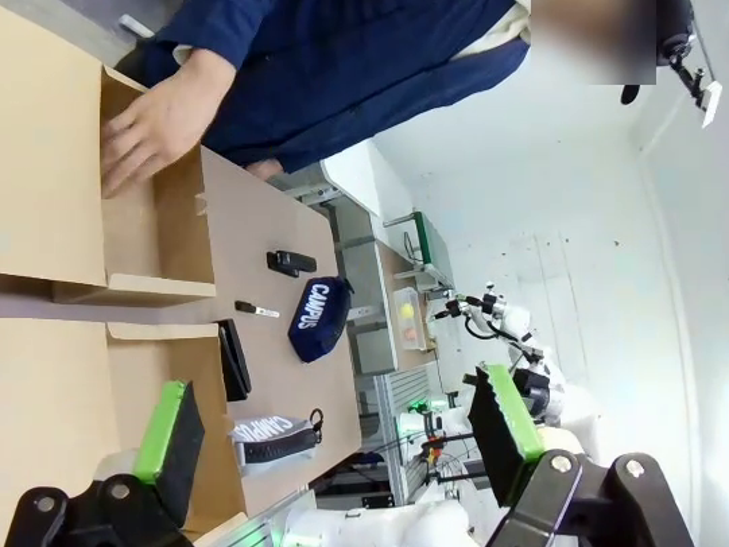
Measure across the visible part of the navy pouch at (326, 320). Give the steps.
Actual size ~ 11.2 cm
Endpoints: (295, 310), (344, 327)
Size in pixels = sqrt((344 - 295)**2 + (327 - 310)**2) = 52 px
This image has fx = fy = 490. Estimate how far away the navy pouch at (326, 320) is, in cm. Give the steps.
Distance from the camera = focal length * actual size / size in pixels = 490 * 11.2 / 52 = 105.5 cm
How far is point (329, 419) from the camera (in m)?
1.01
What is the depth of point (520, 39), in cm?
70.4
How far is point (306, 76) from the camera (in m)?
0.74
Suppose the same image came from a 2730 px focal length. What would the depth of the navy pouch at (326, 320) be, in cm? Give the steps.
Distance from the camera = focal length * actual size / size in pixels = 2730 * 11.2 / 52 = 588.0 cm
